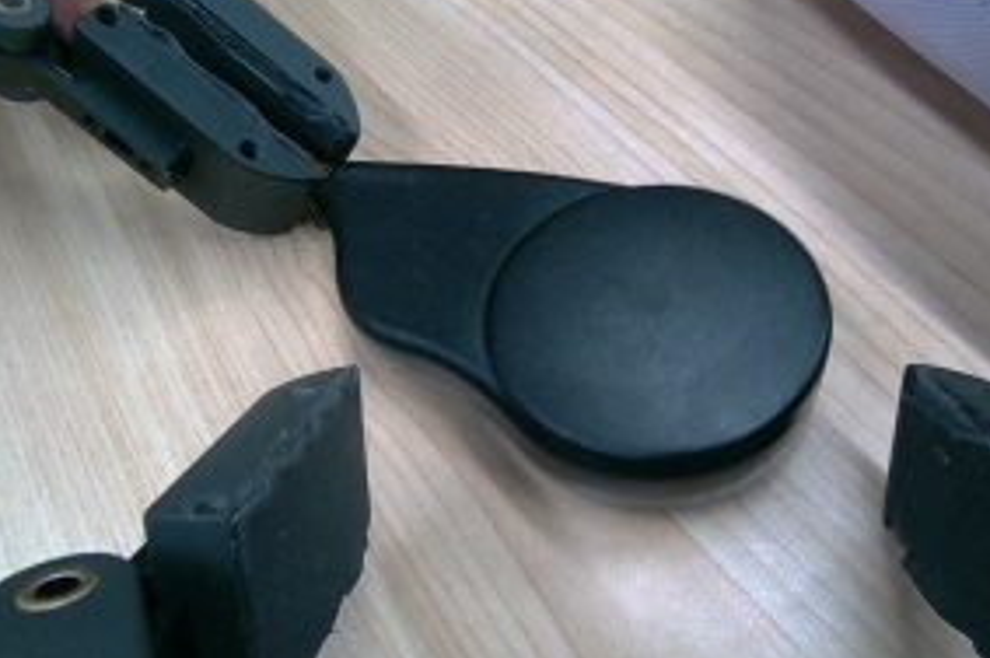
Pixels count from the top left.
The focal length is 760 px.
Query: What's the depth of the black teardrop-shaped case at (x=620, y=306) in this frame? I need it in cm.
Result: About 10.8 cm
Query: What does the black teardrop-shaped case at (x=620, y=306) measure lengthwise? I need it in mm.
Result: About 70 mm
